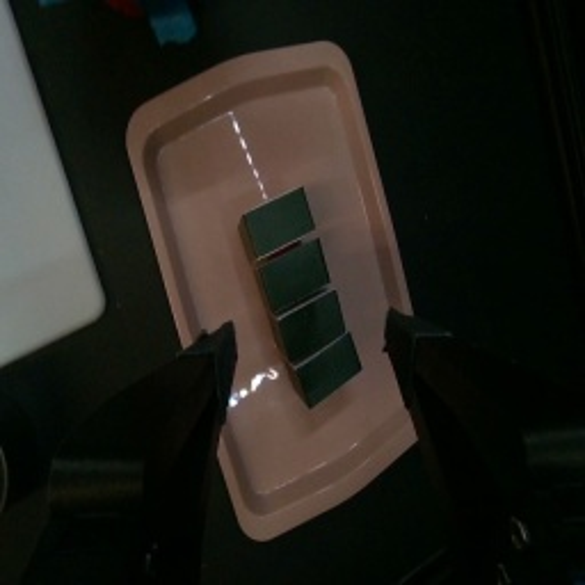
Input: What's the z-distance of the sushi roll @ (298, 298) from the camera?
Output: 220 millimetres.
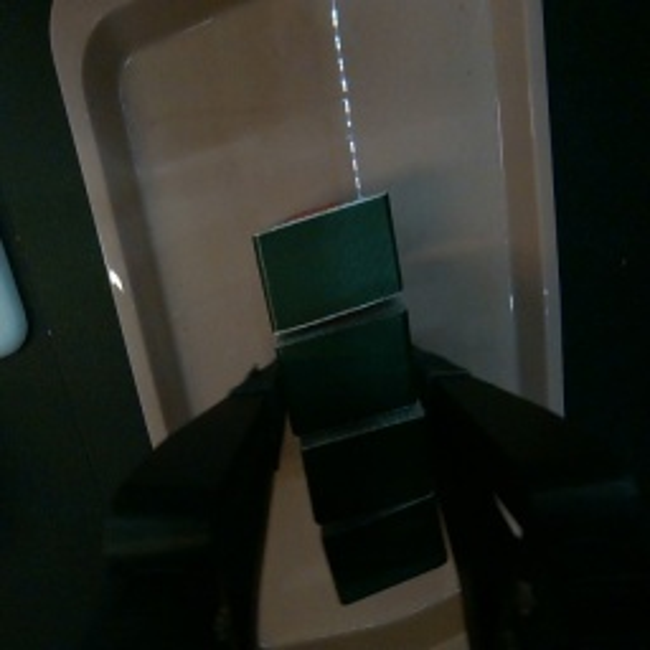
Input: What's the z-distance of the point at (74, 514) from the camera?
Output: 160 millimetres.
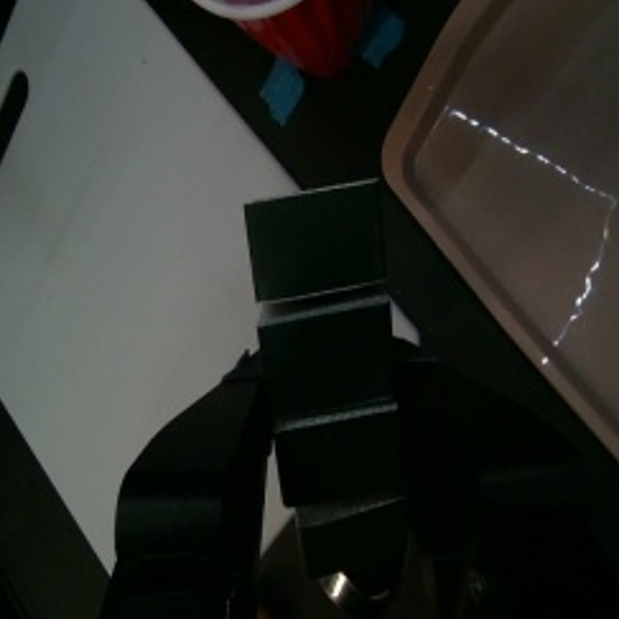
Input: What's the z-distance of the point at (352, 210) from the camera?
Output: 99 millimetres.
